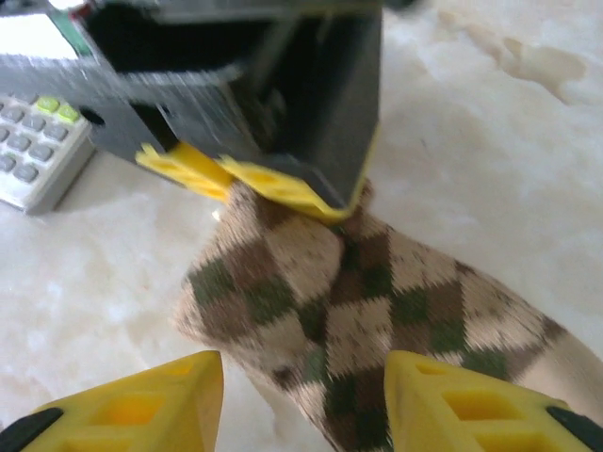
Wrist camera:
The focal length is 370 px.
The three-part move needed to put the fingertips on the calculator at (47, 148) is 0.117 m left, 0.033 m up and 0.100 m forward.
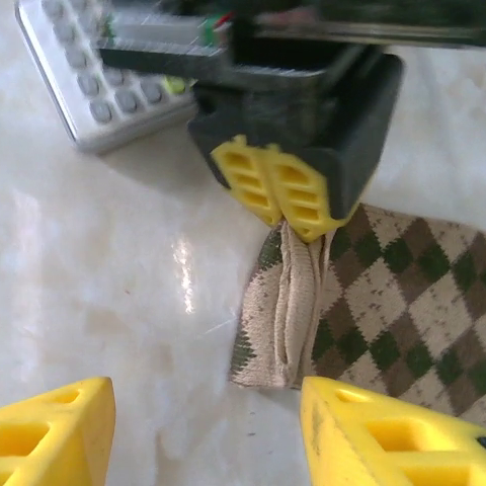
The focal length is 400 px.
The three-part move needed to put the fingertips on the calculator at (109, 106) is 0.041 m left, 0.053 m up and 0.109 m forward.
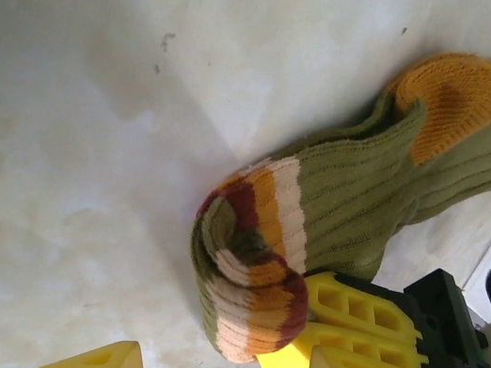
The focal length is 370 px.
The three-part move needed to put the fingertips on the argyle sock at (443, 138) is 0.085 m right, 0.040 m up and 0.076 m forward.
